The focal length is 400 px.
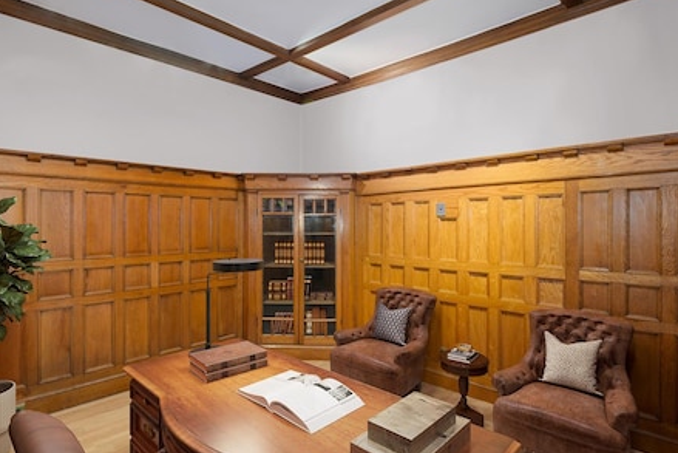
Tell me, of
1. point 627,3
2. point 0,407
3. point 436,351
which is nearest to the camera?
point 0,407

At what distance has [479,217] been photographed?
375cm

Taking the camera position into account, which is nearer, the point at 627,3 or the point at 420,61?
the point at 627,3

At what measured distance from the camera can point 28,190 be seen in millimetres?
3358

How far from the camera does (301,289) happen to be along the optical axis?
4.73 metres

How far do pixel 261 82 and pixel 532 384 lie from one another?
14.2 ft

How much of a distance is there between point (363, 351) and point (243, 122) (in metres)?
3.06

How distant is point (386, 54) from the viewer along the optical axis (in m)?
4.30

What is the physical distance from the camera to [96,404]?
3.49 m

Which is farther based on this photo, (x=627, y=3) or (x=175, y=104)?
(x=175, y=104)

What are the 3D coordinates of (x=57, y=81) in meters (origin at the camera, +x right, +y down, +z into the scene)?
(-2.42, -1.23, 3.60)

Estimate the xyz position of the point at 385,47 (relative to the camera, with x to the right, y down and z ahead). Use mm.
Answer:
(454, -1722, 4131)

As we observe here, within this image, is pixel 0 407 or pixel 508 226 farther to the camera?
pixel 508 226

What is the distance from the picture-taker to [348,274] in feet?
15.2

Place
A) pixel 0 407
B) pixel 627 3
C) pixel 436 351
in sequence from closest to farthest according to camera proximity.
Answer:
pixel 0 407 < pixel 627 3 < pixel 436 351

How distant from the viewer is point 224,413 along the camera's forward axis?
1.62 metres

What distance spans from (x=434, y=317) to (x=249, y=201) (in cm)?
248

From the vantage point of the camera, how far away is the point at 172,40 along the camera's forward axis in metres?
4.09

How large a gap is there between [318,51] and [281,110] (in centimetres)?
126

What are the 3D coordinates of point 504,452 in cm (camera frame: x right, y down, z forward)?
(58, 79, 134)

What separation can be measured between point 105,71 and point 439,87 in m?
3.17

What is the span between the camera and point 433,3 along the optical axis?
341 centimetres

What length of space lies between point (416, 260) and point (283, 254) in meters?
1.60
